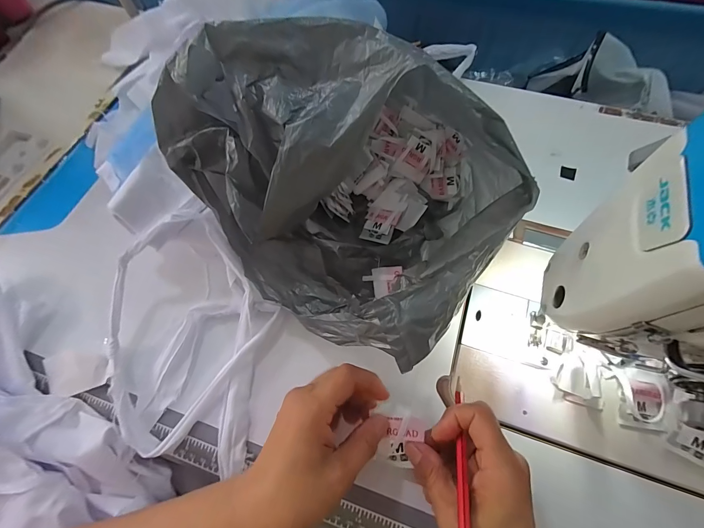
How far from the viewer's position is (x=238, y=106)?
0.19m

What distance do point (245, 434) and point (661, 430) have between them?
0.34 metres

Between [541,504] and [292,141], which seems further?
[541,504]

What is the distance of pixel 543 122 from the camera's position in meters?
0.42

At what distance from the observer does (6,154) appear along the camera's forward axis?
16.80 inches

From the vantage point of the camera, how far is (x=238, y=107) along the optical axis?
186 millimetres

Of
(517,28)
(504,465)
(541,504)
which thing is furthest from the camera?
(517,28)

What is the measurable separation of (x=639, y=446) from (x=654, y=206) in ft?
0.75

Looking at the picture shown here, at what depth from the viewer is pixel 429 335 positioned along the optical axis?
204mm

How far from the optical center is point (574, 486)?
0.838 ft

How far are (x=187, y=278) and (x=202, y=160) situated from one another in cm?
14.6

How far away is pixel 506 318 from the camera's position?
31.3 centimetres

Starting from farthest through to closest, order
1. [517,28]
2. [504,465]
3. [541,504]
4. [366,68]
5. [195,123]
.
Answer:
[517,28]
[541,504]
[195,123]
[504,465]
[366,68]

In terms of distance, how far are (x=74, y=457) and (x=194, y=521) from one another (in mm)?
144

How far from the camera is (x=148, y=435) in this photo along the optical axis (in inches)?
11.14

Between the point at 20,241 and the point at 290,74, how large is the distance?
38.0 centimetres

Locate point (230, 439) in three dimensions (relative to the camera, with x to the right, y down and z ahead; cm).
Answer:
(-10.1, 14.5, 27.2)

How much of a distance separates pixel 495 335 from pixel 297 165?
0.794ft

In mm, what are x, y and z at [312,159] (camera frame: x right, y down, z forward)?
(-22, -59, 185)

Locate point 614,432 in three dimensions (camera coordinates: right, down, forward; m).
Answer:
(0.218, 0.140, 0.268)

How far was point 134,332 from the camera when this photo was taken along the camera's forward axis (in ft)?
1.03

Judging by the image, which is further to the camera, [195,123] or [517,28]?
[517,28]
